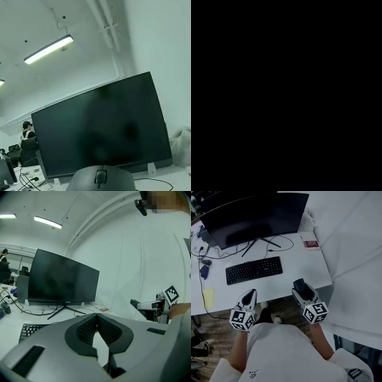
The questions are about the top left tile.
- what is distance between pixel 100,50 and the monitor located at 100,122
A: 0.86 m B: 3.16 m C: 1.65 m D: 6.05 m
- B
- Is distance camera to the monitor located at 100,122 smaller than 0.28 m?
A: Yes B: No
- B
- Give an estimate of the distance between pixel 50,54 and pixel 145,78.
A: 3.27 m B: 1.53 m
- A
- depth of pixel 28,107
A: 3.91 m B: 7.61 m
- A
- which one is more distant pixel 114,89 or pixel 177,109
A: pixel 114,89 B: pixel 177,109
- B
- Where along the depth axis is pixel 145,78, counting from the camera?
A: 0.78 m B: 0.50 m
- B
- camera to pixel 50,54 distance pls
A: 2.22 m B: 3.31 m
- B
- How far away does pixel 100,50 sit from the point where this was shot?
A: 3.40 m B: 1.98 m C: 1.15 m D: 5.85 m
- A
